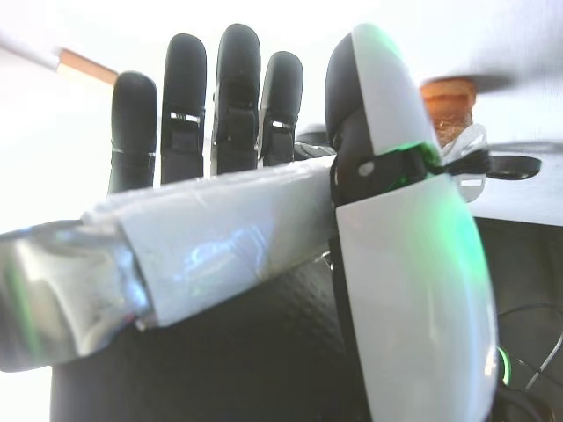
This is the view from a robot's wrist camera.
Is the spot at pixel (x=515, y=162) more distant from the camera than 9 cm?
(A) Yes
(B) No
A
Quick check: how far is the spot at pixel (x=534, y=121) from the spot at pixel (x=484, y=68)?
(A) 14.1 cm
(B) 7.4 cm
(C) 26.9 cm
B
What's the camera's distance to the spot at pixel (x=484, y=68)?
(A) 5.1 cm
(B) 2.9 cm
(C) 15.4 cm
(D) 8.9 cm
C
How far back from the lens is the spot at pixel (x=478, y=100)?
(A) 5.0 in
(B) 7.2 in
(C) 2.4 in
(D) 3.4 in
B
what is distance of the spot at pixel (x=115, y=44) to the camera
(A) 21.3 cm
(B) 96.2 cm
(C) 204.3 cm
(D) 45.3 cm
A
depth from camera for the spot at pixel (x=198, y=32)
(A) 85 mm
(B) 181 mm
B
